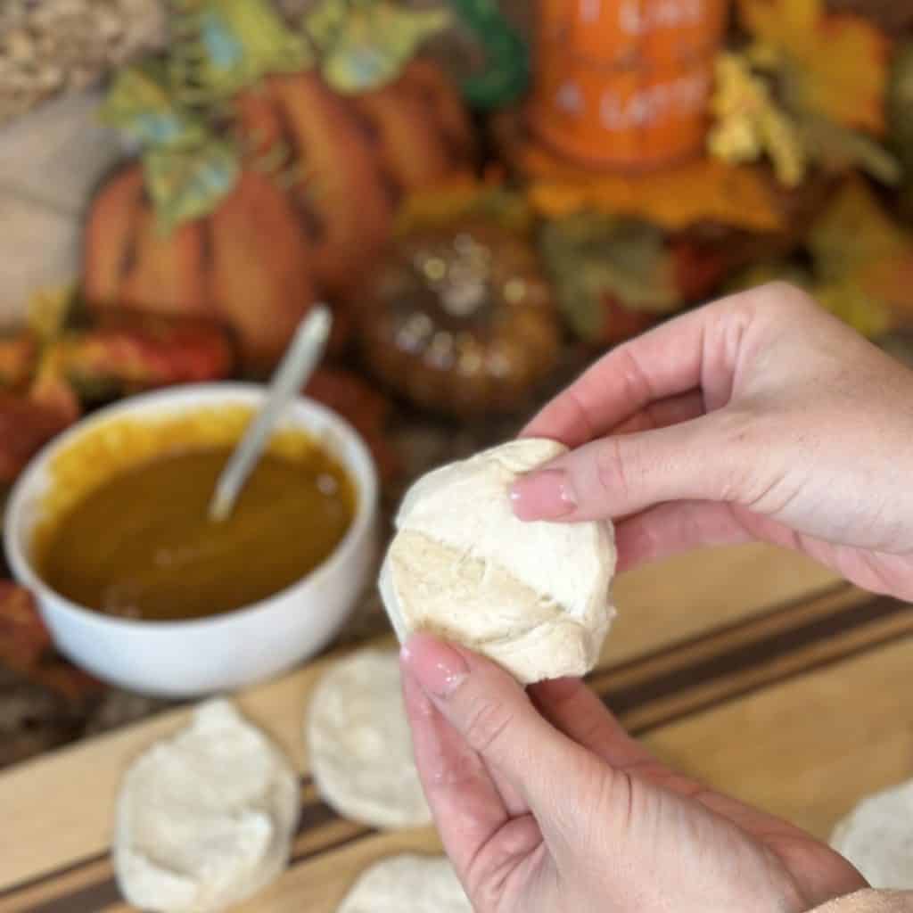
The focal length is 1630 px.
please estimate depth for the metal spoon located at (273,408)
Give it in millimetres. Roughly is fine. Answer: 626 mm
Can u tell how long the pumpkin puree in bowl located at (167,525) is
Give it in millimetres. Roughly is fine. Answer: 122 mm
